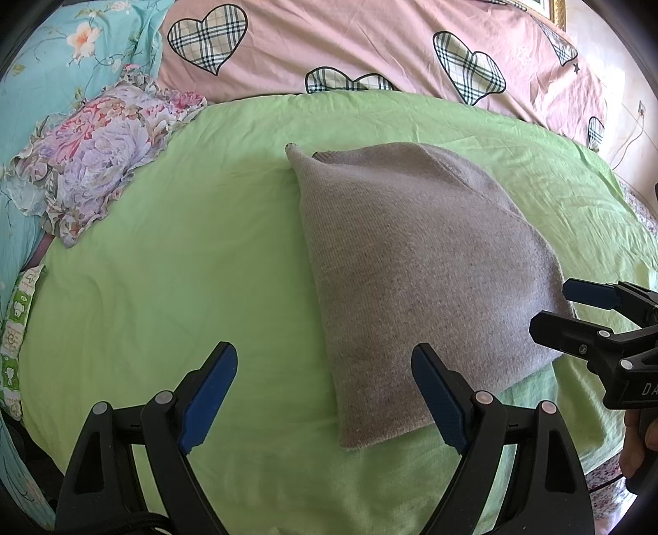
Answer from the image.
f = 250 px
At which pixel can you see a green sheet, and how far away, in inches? (198, 255), 9 in
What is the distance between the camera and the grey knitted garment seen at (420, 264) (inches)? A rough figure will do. 6
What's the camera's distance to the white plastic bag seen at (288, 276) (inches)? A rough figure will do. No white plastic bag visible.
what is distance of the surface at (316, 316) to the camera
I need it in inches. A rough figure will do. 8
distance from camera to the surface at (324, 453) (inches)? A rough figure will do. 5
